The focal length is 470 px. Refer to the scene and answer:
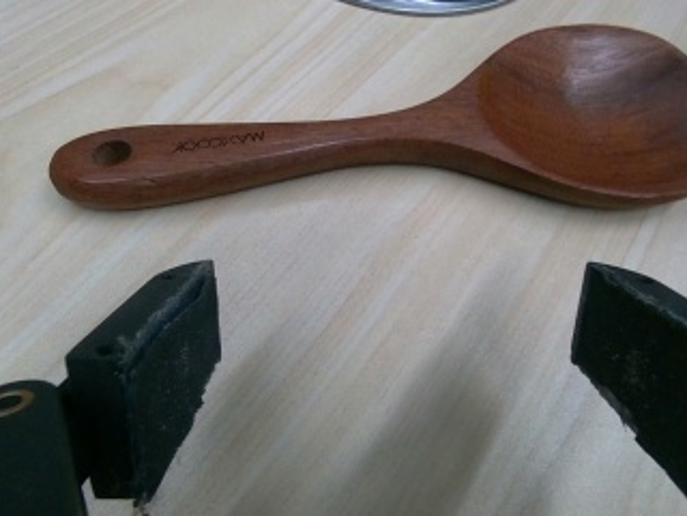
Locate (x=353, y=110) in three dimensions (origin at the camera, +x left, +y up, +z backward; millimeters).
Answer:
(-3, 50, -160)

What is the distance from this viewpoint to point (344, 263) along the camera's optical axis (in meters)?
0.133

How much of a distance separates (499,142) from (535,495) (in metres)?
0.096

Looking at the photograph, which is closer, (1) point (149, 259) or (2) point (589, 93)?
(1) point (149, 259)

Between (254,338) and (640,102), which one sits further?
(640,102)

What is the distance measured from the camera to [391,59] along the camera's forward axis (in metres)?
0.173

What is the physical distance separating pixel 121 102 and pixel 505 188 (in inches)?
5.04

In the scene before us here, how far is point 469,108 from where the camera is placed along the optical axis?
144 mm

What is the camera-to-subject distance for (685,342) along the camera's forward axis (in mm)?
67

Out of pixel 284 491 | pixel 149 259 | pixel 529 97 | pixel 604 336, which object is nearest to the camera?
pixel 604 336

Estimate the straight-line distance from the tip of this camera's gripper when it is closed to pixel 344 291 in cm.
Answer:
2.0

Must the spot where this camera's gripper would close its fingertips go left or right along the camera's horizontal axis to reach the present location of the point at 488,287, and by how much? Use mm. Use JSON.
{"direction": "right", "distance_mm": 29}

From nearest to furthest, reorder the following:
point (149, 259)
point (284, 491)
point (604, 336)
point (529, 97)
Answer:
point (604, 336)
point (284, 491)
point (149, 259)
point (529, 97)

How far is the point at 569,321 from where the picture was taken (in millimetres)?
130

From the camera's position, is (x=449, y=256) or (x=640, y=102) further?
(x=640, y=102)

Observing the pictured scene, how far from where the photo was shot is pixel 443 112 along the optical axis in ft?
0.470

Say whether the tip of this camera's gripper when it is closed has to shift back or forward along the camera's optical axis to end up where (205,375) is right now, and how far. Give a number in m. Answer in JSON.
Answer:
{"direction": "back", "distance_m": 0.029}

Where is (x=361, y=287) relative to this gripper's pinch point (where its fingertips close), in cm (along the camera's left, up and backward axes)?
(0.8, -0.1, -1.7)

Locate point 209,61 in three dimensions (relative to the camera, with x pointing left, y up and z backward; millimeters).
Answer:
(47, 69, -165)

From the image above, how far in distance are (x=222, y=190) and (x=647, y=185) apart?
12.8cm

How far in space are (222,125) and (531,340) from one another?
10.6cm

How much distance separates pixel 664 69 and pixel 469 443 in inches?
5.84

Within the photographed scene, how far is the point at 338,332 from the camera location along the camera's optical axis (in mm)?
123

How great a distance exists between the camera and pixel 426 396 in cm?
11.7

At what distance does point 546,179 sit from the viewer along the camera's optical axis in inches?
5.35

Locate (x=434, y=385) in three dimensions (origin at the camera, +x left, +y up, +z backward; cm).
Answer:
(-2.3, -3.3, -11.9)

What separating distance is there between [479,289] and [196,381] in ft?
0.273
